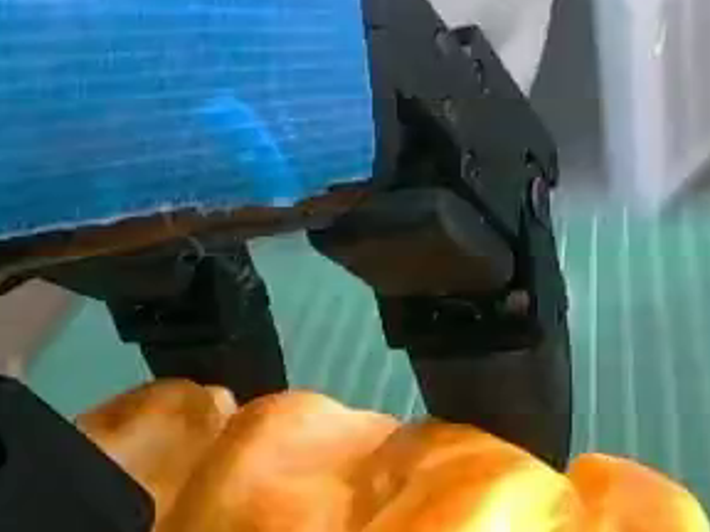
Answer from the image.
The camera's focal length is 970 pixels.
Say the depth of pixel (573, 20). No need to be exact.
about 147 centimetres
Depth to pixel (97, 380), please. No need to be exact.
about 30 centimetres
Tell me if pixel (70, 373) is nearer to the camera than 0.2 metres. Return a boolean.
false
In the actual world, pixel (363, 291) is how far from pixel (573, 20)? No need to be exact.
about 125 centimetres
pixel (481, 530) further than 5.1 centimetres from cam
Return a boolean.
true
